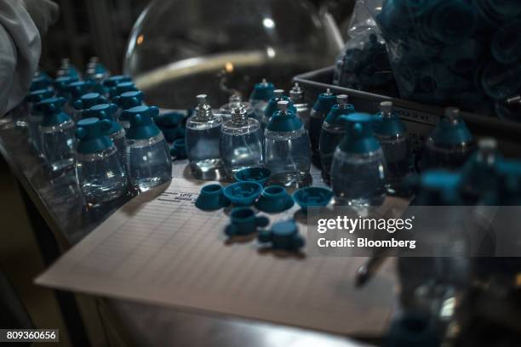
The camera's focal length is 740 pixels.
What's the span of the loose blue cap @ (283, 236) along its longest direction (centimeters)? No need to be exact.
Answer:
Approximately 4 centimeters
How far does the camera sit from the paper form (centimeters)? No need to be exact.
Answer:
Approximately 58 centimeters
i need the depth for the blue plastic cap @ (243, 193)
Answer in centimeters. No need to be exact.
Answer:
Approximately 68 centimeters
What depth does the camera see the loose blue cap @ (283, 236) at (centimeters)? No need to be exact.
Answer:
Approximately 60 centimeters
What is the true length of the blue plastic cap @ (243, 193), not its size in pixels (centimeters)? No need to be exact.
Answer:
Approximately 3 centimeters
